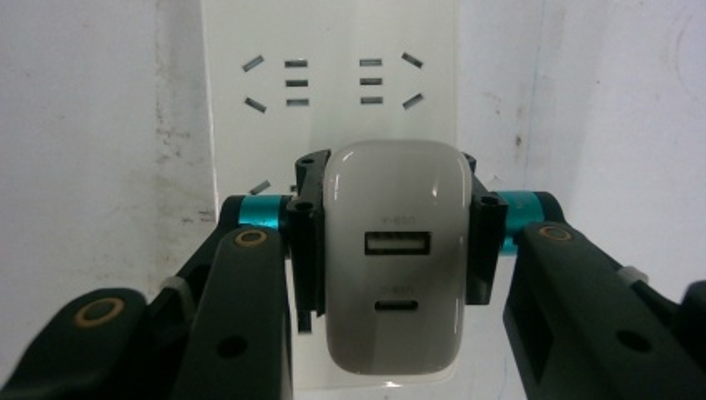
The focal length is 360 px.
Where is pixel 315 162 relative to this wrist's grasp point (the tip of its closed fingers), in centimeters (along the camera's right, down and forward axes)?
(-2.1, -1.9, 0.6)

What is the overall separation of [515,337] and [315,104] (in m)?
0.091

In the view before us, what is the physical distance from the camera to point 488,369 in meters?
0.168

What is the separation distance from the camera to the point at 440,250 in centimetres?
8.8

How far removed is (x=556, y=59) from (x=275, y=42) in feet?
0.388

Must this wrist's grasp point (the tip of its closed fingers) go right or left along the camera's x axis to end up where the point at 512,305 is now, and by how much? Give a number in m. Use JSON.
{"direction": "right", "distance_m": 0.027}

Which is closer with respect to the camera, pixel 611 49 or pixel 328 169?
pixel 328 169

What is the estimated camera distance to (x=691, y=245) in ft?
0.543

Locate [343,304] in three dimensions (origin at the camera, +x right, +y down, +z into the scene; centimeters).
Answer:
(-0.2, 2.6, 9.1)

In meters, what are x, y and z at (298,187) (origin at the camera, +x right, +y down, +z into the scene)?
(-0.016, -0.004, 0.109)

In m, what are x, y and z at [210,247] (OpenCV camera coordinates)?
(-0.033, 0.011, 0.084)

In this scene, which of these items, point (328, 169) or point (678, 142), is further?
point (678, 142)

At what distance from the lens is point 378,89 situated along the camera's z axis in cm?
12.3

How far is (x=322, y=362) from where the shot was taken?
13.1 centimetres

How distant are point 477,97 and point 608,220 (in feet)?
0.271

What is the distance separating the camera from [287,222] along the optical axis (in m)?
0.091

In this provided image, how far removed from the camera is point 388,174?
8.6cm

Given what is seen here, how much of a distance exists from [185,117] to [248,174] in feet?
0.161

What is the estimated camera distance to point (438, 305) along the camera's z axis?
91 millimetres

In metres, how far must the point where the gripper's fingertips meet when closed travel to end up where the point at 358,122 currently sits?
0.036

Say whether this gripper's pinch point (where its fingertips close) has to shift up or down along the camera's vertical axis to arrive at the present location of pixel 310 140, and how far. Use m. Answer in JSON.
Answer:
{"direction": "up", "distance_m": 0.027}

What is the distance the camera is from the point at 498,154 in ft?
0.516

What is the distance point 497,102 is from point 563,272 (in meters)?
0.107

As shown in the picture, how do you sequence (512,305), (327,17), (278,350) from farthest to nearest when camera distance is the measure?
(327,17), (512,305), (278,350)

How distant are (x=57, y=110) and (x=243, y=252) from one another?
0.133 meters

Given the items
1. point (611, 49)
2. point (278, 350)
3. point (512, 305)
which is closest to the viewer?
point (278, 350)

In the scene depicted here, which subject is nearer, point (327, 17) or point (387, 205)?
point (387, 205)
